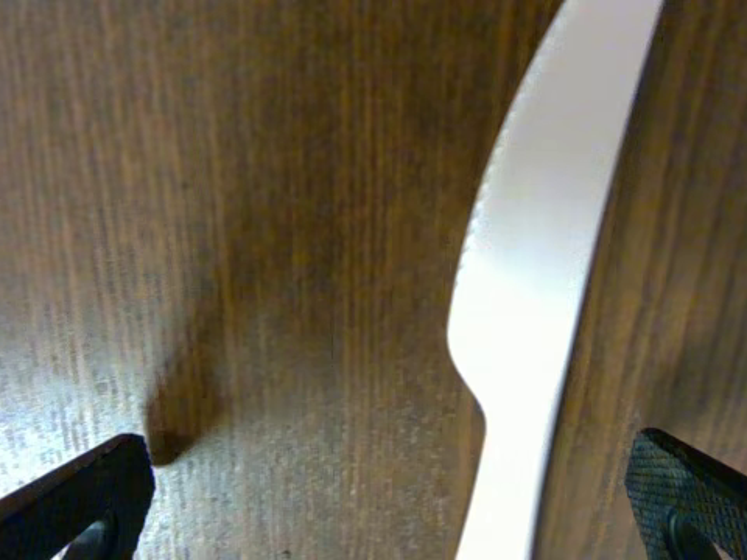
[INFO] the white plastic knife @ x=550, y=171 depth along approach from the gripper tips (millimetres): 16
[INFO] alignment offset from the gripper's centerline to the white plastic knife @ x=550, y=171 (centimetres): 3 right and 5 up
